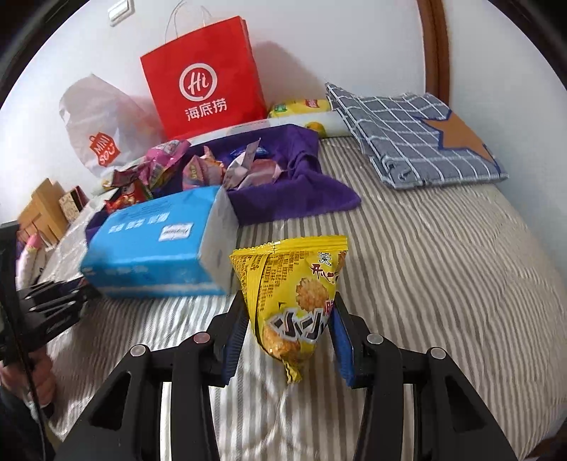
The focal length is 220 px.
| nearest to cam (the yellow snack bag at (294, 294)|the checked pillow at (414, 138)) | The yellow snack bag |
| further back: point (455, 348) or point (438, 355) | Point (455, 348) |
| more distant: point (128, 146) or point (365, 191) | Point (128, 146) |
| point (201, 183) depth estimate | 223 millimeters |
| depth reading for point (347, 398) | 103 millimeters |
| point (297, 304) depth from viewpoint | 89 millimeters |
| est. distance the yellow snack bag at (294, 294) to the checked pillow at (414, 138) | 324 millimeters |
